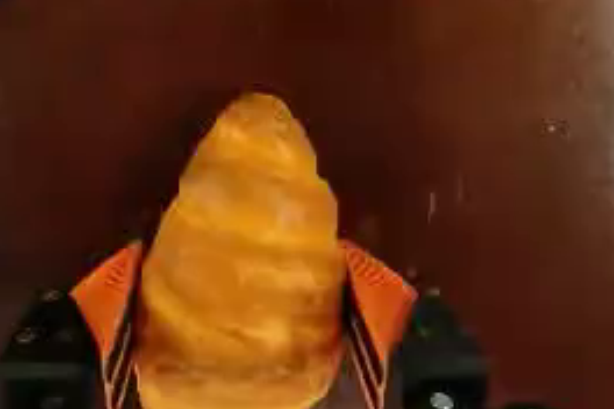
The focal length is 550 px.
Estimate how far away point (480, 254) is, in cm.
19.0
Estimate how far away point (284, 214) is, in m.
0.154
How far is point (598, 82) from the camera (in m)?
0.174
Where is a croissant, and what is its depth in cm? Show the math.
Location: (240, 289)
Endpoints: (141, 297), (338, 306)
Size in the image = √((338 − 141)² + (306 − 297)²) = 197 px
Actual size ≈ 5.8 cm
Distance from the camera = focal length × actual size ÷ size in the image = 550 × 5.8 ÷ 197 = 16.2 cm
